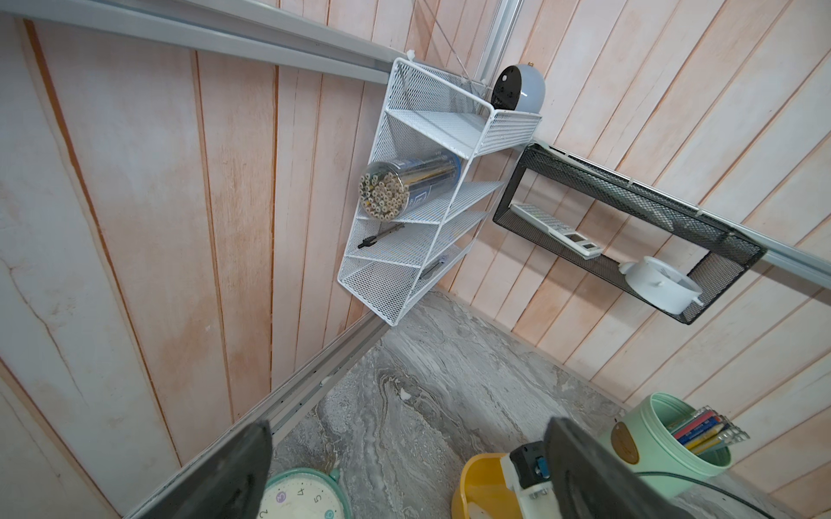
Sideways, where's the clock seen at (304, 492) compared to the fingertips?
left by 11.9 cm
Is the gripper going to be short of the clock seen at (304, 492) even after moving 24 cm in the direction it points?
no
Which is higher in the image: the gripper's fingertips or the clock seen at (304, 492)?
the gripper's fingertips
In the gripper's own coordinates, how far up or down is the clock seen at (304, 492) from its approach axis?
down by 28.1 cm
